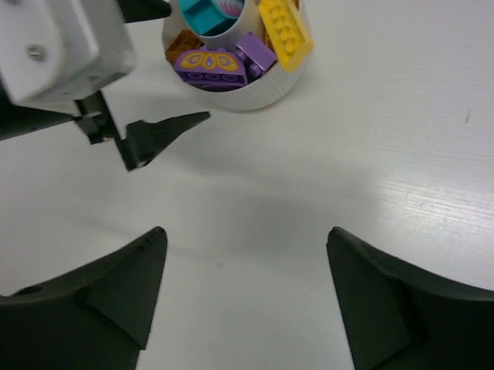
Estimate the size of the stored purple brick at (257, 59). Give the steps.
Real span ≈ 3.3 cm
Edge pixels: (239, 41), (268, 69)
Span in the image = √((268 - 239)² + (69 - 41)²) = 40 px
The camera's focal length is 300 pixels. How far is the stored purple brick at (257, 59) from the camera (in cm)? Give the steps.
Depth = focal length · real span / span in the image = 300 · 3.3 / 40 = 24.8 cm
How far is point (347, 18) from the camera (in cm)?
34.7
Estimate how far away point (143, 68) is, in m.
0.440
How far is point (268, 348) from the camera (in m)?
0.369
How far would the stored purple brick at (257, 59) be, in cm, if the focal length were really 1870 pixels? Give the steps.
Depth = focal length · real span / span in the image = 1870 · 3.3 / 40 = 154.3 cm
